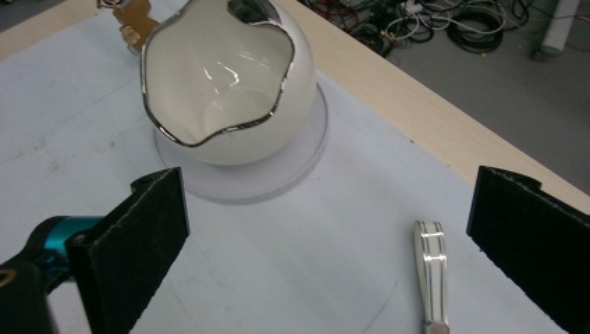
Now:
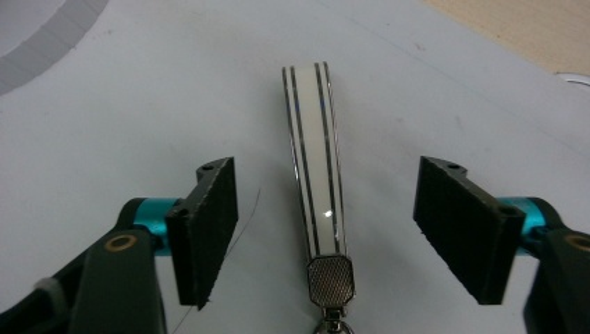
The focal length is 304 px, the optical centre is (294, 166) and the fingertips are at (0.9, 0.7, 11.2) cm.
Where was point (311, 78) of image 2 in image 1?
[433, 231]
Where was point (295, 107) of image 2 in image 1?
[427, 248]
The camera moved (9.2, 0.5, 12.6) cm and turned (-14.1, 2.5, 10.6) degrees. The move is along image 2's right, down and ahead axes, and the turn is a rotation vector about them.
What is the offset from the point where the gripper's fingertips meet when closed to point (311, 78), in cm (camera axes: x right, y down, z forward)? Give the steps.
Match in image 1: (433, 231)
Lens distortion: small
With the camera's turn undone = (433, 231) rotated by (14.1, -2.5, -10.6) degrees = (418, 131)
Disparity in x = 418 - 311 = 107 px
Pixels from centre = 418 - 294 = 124 px
Depth = (focal length · move right - pixels from centre · move ahead) / disparity = (304 · 9.2 - 124 · 12.6) / 107 = (2796.8 - 1562.4) / 107 = 1234.4 / 107 = 11.5 cm
Right of the camera = (x - centre x) · depth / focal length = (311 - 294) · 11.5 / 304 = 0.6 cm
Down from the camera = (y - centre y) · depth / focal length = (78 - 166) · 11.5 / 304 = -3.3 cm
Offset = (right, down, depth) - fingertips = (0.6, -3.3, 11.5) - (0.9, 0.7, 11.2) = (-0.3, -4.0, 0.3) cm
Between the fingers? no
